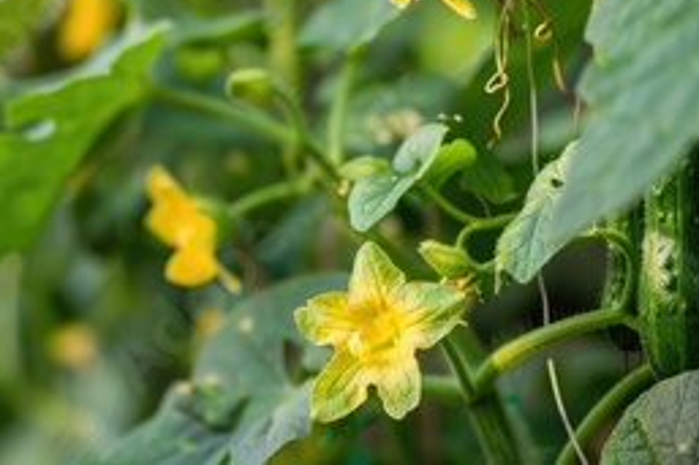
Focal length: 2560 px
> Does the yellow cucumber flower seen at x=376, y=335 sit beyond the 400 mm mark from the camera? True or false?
True
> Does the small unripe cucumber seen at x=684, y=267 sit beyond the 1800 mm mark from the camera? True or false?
False
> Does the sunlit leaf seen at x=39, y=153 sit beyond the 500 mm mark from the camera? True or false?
True
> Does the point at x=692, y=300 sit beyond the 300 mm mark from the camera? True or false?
True
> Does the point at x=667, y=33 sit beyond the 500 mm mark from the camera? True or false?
True
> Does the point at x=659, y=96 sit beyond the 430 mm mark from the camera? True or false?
True
